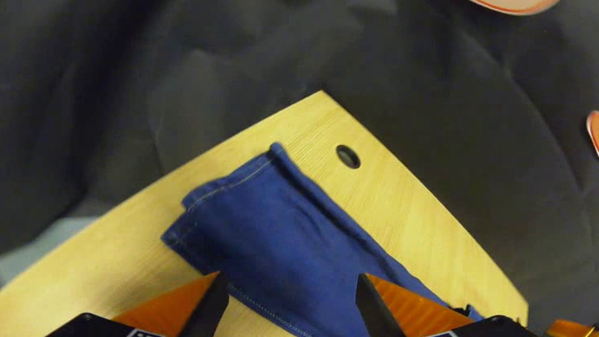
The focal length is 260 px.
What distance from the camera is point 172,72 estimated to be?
0.544 metres

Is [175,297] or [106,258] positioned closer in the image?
[175,297]

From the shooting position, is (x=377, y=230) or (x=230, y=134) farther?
(x=230, y=134)

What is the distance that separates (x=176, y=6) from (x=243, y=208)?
0.510 meters

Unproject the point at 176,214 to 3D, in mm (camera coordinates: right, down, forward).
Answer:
(-117, 49, 224)

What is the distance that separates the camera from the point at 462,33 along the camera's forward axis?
342 mm

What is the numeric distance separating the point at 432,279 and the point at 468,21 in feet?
1.730

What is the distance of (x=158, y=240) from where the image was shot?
0.197m

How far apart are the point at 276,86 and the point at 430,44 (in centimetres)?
37.4

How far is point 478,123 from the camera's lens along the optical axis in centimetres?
42.3

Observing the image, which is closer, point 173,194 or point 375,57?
point 173,194

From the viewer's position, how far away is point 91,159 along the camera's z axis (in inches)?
24.36

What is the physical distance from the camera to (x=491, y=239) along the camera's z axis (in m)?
0.548

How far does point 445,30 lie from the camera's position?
360 mm

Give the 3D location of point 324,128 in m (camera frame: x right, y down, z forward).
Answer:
(0.050, -0.089, 0.498)

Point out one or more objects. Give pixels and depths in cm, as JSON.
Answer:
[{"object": "cuffs", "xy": [229, 194], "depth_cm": 26.7}]

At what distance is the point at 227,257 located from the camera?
0.222m

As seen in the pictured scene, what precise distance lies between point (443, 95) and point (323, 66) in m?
0.274
